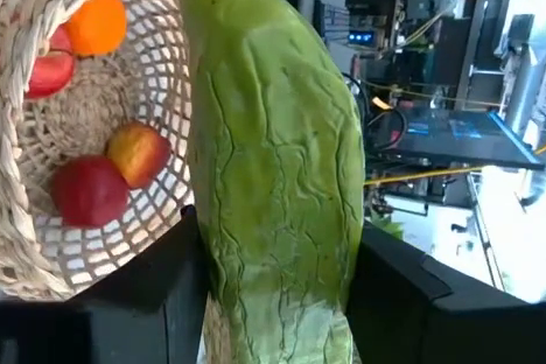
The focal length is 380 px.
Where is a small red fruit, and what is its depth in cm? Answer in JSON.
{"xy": [90, 189], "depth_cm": 39.7}
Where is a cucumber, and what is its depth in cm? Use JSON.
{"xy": [277, 146], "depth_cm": 7.4}
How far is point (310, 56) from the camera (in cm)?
7.4
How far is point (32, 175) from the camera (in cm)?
40.0
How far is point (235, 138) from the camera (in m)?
0.074
